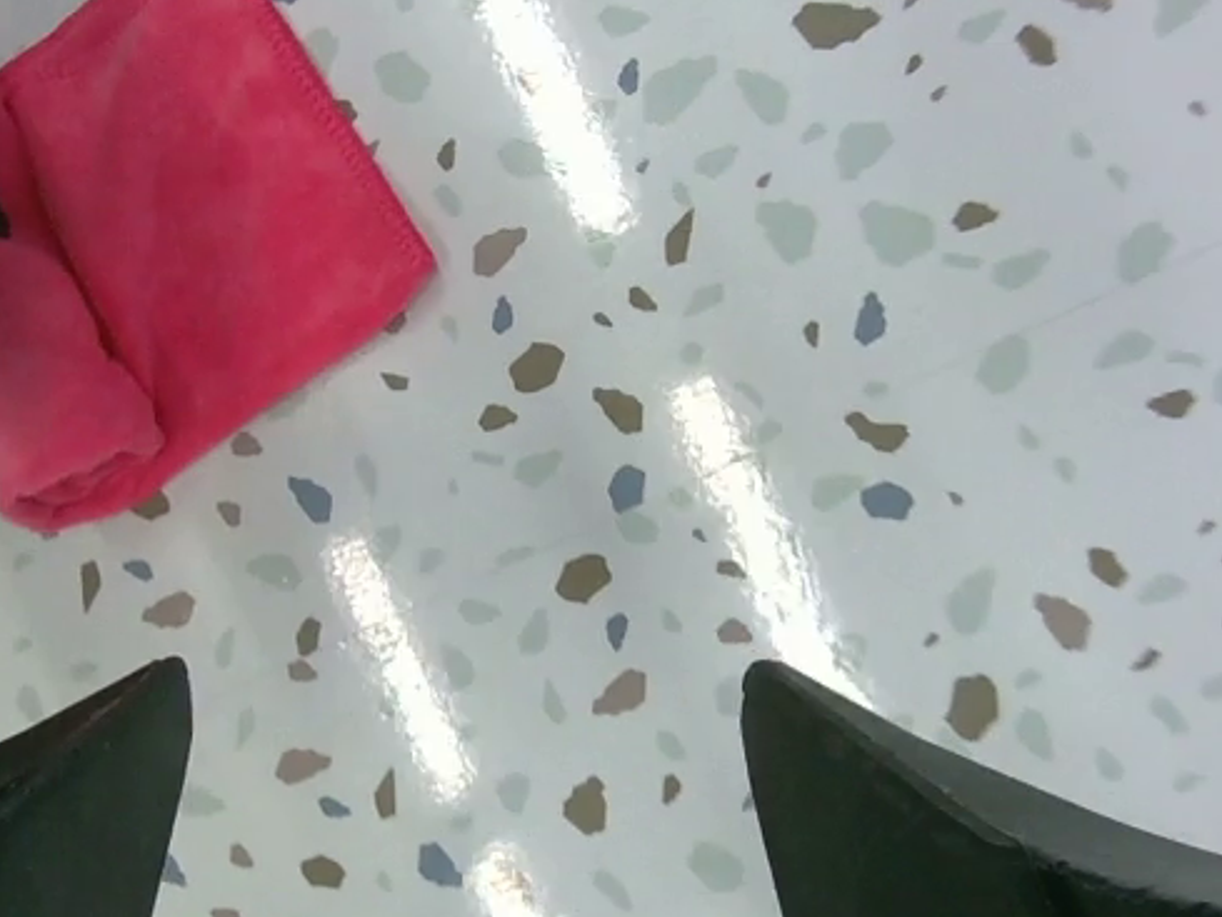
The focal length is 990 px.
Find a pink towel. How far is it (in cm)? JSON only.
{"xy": [211, 241], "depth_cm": 33.0}
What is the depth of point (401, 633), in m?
0.34
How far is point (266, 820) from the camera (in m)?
0.35
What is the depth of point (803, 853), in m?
0.12
